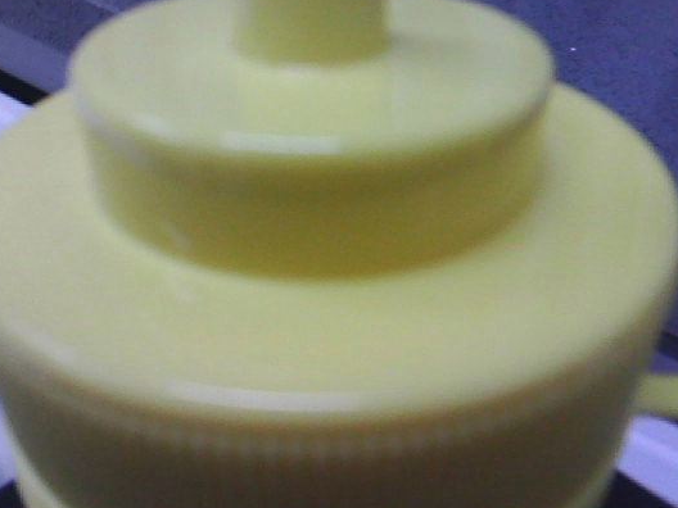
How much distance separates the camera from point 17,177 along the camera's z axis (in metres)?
0.070

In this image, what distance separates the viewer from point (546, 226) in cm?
7.1

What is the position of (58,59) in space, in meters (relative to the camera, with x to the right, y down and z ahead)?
(-0.176, -0.122, 0.395)

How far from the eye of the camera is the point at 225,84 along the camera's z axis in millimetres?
64

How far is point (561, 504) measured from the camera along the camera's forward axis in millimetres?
66

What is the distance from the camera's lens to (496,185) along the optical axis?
0.067m

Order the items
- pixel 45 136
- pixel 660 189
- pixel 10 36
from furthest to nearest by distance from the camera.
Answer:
pixel 10 36, pixel 660 189, pixel 45 136

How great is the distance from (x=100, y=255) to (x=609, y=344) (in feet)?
0.165

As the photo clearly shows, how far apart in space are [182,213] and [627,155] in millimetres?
61

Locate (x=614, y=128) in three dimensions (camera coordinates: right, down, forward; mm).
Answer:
(39, -18, 93)

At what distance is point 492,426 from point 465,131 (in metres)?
0.028

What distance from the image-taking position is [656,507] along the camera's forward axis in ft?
0.235

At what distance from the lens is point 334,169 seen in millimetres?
58

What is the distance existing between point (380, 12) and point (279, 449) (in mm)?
47

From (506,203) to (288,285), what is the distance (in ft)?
0.083

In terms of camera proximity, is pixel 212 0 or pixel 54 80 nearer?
pixel 212 0

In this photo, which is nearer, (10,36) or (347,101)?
(347,101)

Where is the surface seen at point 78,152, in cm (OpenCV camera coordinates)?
(-3.0, -1.2, 7.3)

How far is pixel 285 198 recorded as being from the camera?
5.8 cm

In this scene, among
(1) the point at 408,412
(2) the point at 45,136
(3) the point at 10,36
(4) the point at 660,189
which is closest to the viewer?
(1) the point at 408,412

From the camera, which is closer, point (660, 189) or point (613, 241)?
point (613, 241)

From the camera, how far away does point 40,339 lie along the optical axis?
5.6 centimetres

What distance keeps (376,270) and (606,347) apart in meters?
0.023
